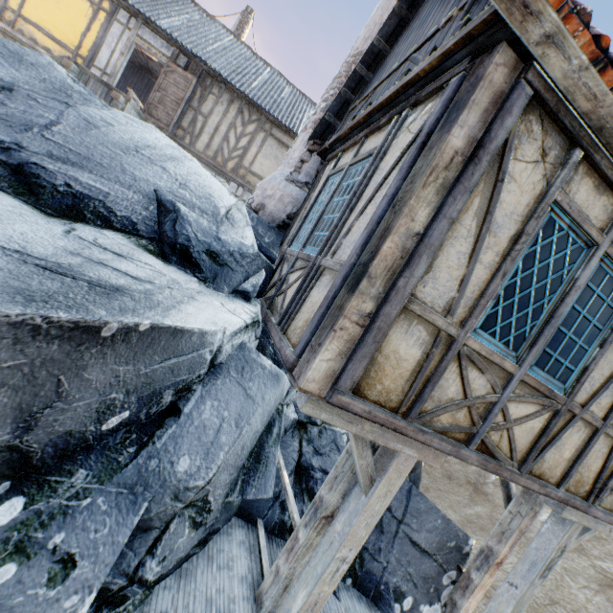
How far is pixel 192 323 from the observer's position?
2578mm

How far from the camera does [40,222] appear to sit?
2367mm

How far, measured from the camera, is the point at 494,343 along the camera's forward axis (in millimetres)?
2865

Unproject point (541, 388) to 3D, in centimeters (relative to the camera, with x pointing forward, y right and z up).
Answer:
(314, 241, -84)

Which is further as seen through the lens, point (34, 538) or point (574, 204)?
point (574, 204)

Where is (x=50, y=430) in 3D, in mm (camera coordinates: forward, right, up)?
(2037, -1703, -824)

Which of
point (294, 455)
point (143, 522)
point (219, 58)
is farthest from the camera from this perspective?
point (219, 58)

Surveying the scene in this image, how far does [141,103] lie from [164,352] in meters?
17.1

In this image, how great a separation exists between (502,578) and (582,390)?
62.4ft

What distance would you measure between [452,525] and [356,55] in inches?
355

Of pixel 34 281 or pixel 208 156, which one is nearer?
pixel 34 281

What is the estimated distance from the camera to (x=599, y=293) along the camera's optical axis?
3074mm

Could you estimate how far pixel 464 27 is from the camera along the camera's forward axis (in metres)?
2.44

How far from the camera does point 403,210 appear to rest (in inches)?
92.4

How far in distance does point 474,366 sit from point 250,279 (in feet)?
9.88

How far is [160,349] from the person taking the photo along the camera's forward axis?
2385 mm

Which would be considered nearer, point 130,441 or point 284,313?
point 130,441

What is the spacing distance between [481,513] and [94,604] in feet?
76.3

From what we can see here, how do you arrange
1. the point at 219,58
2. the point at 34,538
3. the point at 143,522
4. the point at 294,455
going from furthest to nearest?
the point at 219,58, the point at 294,455, the point at 143,522, the point at 34,538

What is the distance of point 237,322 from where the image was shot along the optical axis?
11.6 ft

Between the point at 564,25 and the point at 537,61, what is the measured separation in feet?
0.92

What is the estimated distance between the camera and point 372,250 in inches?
97.9

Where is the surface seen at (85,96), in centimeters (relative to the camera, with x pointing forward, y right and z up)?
(376, -271, 258)
